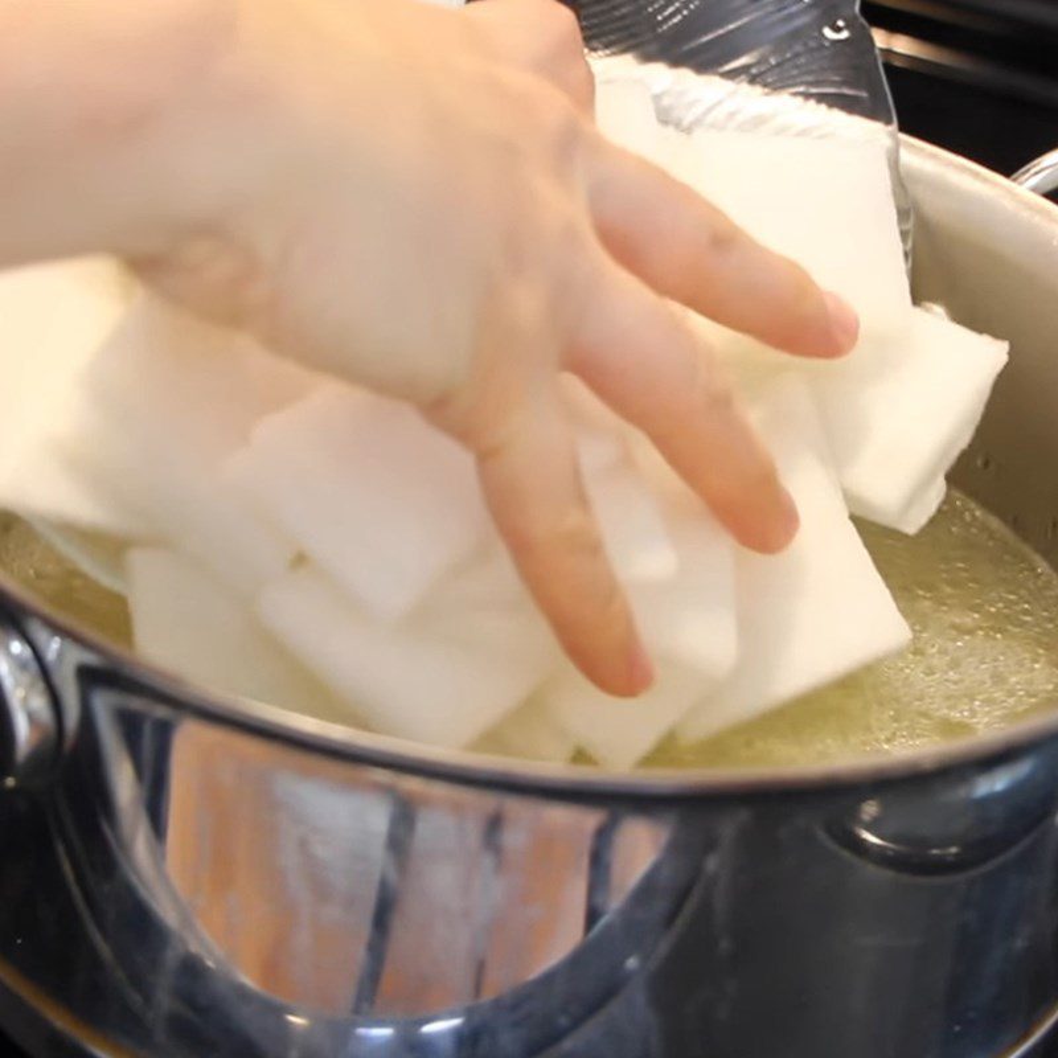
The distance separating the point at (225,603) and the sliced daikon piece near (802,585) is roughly 10.3 centimetres.
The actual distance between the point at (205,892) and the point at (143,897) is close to 1.4 centimetres.
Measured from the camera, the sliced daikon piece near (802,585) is 43.5 centimetres away.
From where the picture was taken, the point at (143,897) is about 40.9 centimetres away.
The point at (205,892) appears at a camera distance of 40.1 centimetres.
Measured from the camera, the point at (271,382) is 41.8 centimetres away.
